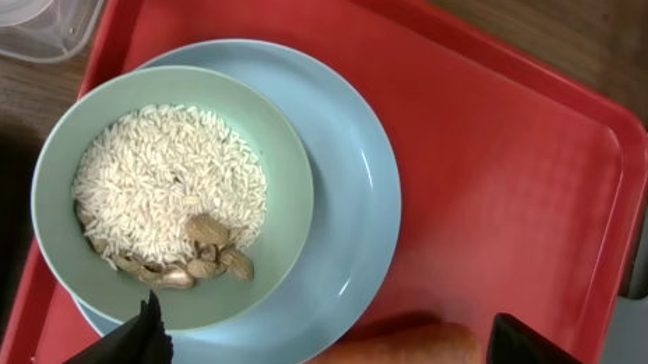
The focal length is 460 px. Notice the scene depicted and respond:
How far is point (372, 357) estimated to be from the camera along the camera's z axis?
27.5 centimetres

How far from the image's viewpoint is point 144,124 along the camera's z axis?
8.88 inches

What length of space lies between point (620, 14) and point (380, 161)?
0.255m

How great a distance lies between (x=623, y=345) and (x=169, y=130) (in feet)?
1.290

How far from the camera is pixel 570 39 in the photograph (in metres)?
0.341

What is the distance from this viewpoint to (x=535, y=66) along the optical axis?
311 millimetres

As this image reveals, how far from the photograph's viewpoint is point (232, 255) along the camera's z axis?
0.236m

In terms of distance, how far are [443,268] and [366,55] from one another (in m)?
0.155

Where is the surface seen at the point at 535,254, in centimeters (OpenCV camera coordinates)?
(16.3, 5.6, 34.6)

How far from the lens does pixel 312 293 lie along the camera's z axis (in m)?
0.279

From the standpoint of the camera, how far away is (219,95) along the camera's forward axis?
0.724 ft

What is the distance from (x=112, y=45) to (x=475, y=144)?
233mm

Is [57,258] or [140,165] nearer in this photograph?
[57,258]

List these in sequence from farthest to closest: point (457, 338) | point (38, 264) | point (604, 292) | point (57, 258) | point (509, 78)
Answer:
point (604, 292)
point (509, 78)
point (457, 338)
point (38, 264)
point (57, 258)

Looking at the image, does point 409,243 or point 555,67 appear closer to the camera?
point 409,243

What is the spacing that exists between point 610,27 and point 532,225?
172mm

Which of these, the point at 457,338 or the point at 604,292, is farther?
the point at 604,292

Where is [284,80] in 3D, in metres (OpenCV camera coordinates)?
(-0.022, -0.057, 0.255)

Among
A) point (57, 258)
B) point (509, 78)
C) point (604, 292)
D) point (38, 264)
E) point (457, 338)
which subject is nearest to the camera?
point (57, 258)

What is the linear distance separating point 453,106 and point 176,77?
0.603 feet

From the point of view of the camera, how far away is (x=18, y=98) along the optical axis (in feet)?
0.717

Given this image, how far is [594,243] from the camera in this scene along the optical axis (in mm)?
369

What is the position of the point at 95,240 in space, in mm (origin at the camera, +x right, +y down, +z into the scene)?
(-108, 28, 216)
